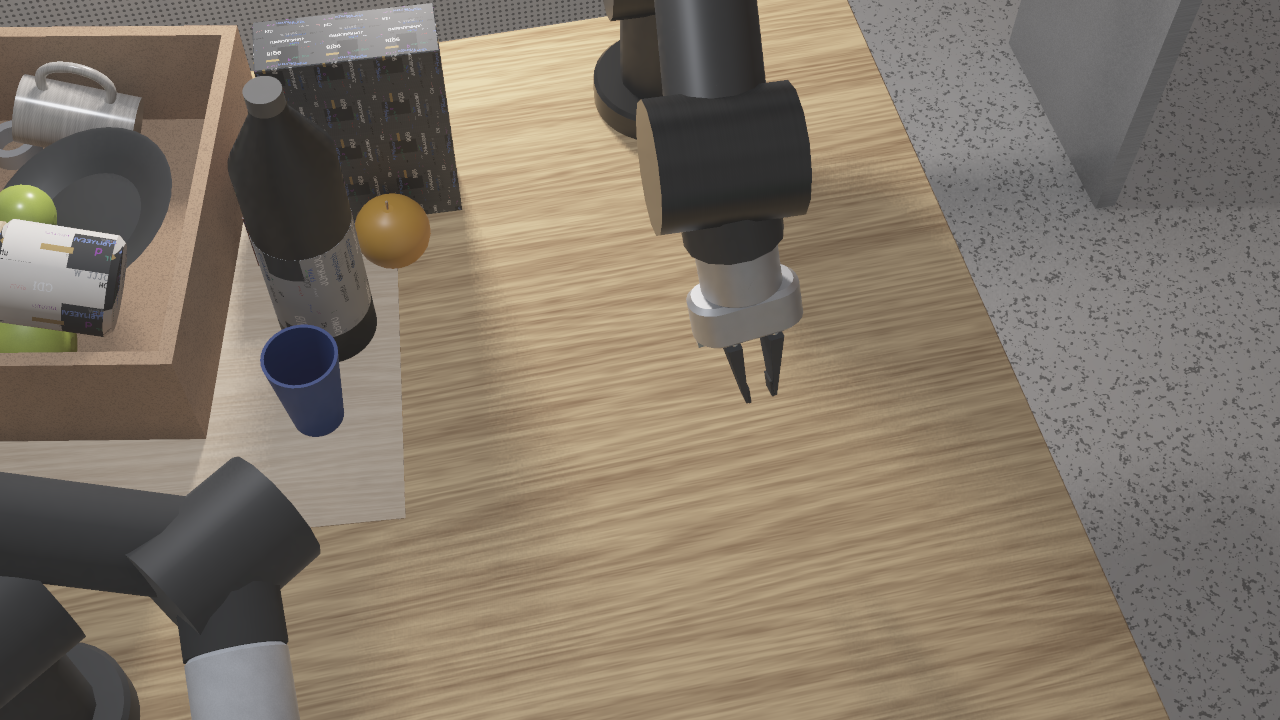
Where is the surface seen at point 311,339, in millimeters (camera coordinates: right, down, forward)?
(-286, -18, 1273)

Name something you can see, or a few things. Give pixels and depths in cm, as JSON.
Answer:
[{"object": "bottle", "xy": [300, 219], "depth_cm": 118.6}, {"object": "box", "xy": [370, 98], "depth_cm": 131.3}]

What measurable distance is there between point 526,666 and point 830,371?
39.6cm

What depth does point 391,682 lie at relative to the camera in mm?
1184

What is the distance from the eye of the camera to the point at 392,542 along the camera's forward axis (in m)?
1.254

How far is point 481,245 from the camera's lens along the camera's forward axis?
143.7 cm

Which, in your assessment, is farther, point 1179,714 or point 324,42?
point 1179,714

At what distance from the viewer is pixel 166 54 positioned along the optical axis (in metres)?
1.446

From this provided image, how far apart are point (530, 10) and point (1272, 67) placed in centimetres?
136.8

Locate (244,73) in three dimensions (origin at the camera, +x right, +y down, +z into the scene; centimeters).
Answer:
(-39.5, -28.6, 146.1)

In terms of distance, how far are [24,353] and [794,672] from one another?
27.07 inches

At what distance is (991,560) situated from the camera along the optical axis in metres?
1.249

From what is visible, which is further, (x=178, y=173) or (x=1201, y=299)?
(x=1201, y=299)

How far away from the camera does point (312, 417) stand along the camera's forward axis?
1.277 m

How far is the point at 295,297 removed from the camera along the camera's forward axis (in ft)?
4.169

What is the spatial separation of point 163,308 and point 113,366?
0.602 ft

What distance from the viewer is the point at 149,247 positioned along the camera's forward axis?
1.426 m

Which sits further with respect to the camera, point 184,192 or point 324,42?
point 184,192
